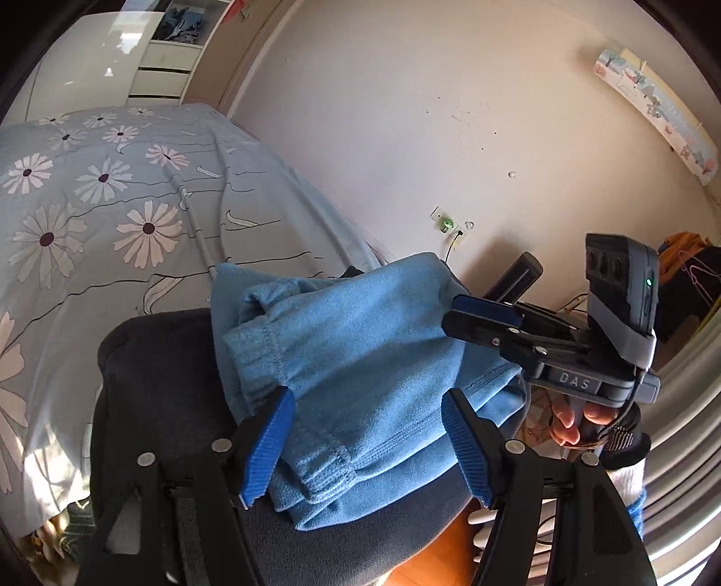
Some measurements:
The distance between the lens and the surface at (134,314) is 0.261 metres.
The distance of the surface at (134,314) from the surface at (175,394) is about 0.245 metres.
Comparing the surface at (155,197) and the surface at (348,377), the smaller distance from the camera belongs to the surface at (348,377).
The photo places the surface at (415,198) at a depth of 1.615 metres.
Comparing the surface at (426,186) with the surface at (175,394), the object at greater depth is the surface at (426,186).
